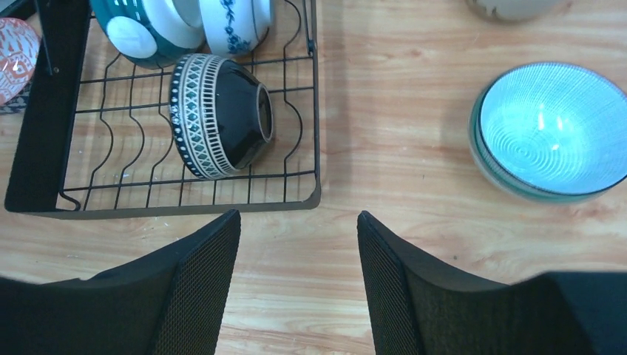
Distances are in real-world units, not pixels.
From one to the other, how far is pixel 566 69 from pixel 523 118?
0.153 ft

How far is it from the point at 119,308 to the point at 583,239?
36.6cm

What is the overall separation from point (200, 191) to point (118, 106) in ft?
0.49

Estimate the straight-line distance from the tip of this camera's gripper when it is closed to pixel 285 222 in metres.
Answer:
0.18

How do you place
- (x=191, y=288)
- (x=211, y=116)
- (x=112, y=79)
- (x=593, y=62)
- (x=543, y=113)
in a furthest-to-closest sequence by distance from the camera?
(x=112, y=79), (x=593, y=62), (x=543, y=113), (x=211, y=116), (x=191, y=288)

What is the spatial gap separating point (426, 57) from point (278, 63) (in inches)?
6.56

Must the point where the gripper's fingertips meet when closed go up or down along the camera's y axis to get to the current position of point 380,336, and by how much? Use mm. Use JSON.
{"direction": "down", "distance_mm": 31}

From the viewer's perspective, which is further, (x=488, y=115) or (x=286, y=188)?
(x=286, y=188)

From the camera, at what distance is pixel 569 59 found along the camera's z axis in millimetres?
328

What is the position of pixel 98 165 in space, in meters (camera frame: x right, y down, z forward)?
(-0.246, -0.012, 0.365)

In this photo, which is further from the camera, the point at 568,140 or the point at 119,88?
the point at 119,88

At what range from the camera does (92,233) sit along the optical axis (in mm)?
348

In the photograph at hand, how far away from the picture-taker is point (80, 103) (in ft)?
1.23

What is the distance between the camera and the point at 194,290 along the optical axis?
0.09m

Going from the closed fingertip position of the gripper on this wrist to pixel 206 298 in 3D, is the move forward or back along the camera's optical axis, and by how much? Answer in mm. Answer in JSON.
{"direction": "back", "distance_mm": 48}

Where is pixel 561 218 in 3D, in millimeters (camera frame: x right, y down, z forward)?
(234, 40, 293)

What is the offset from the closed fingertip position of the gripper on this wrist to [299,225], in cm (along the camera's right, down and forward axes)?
(-0.5, 3.0, 17.3)

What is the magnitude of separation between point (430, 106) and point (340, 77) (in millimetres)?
103

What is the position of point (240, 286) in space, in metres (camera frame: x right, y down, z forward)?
(-0.070, 0.110, 0.315)

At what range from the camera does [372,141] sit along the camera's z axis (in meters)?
0.33

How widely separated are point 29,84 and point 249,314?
0.35 metres

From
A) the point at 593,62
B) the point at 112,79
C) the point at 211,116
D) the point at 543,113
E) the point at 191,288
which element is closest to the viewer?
the point at 191,288

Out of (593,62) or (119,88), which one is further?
(119,88)

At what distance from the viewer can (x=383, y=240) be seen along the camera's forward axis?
102 mm

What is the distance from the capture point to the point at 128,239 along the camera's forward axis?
341mm

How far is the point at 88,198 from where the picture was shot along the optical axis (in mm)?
352

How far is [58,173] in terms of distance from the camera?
1.146 ft
